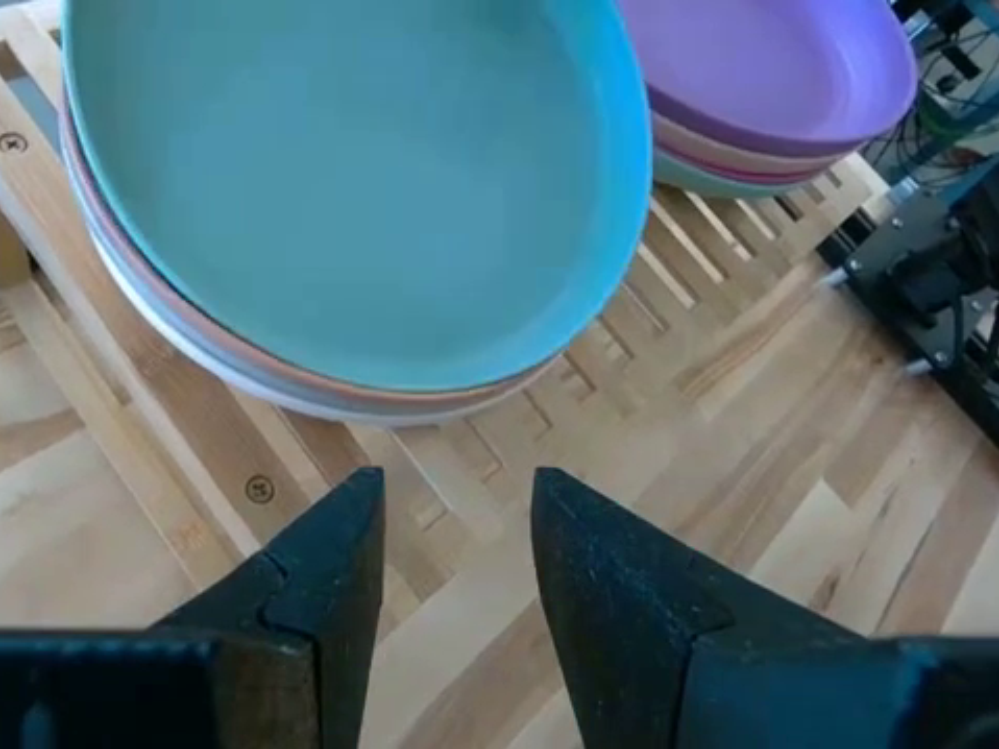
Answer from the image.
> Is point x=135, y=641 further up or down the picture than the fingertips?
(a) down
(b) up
(a)
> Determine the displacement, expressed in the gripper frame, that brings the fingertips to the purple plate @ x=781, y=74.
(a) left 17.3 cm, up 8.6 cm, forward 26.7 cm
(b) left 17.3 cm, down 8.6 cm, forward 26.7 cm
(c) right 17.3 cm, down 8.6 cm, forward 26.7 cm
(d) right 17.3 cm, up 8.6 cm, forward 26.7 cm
(d)
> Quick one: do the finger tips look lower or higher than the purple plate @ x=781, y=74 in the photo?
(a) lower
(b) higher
(a)
